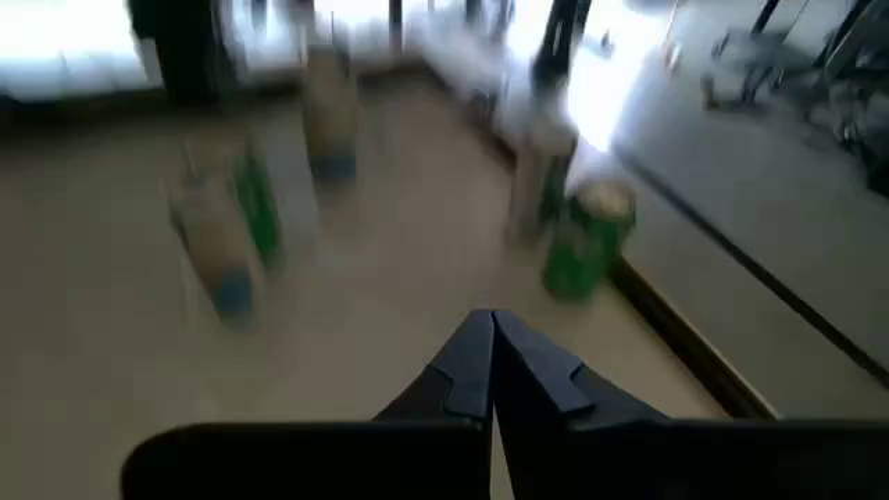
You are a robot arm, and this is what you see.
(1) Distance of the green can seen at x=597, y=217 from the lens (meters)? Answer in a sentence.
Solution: From where the picture was taken, the green can seen at x=597, y=217 is about 0.375 meters away.
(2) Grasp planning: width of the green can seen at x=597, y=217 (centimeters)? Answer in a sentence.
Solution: The span of the green can seen at x=597, y=217 from edge to edge is 6.5 centimeters.
